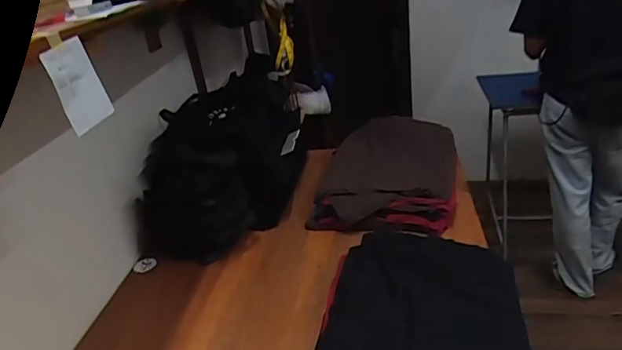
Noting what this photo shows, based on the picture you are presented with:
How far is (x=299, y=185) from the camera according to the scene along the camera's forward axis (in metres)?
1.43

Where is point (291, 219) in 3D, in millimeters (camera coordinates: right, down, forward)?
(-54, 123, 1365)

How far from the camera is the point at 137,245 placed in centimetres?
132.2

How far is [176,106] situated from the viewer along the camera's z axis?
1524 millimetres

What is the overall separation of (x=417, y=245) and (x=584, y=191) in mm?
1176

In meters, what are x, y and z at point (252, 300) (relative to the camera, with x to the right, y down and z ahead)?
(-0.127, 0.273, 1.069)

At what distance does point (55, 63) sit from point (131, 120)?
758 mm

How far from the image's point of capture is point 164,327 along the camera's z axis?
106.0cm

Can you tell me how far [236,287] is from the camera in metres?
1.11

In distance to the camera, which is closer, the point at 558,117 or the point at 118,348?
the point at 118,348

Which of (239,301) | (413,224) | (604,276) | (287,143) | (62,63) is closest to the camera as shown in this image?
(62,63)

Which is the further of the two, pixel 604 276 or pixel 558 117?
pixel 604 276

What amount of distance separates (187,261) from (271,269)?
0.25 metres

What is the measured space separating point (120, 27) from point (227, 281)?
0.72 m

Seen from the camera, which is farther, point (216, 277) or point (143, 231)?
point (143, 231)

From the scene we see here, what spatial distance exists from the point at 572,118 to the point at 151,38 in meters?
1.46

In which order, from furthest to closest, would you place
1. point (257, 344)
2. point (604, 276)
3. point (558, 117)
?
1. point (604, 276)
2. point (558, 117)
3. point (257, 344)

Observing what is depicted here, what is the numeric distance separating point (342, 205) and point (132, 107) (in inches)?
24.50

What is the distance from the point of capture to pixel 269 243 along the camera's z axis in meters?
1.27

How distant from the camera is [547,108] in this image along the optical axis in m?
1.94

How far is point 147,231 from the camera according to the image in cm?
131.4

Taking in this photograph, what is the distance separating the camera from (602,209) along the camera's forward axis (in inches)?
81.37

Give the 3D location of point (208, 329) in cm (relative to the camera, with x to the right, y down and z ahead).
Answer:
(-21.4, 32.3, 102.3)
